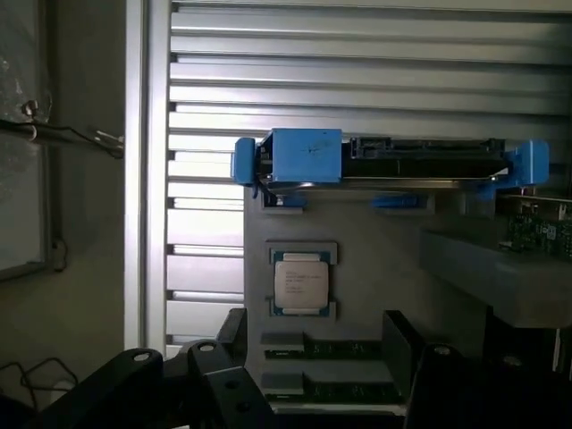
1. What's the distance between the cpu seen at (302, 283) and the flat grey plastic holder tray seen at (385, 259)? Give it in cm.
7.2 cm
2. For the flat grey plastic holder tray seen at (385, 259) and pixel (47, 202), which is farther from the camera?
Pixel (47, 202)
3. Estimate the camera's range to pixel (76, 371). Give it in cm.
118.0 cm
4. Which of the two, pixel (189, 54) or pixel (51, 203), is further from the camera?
Pixel (51, 203)
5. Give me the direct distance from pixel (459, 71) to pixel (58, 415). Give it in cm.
32.6 cm
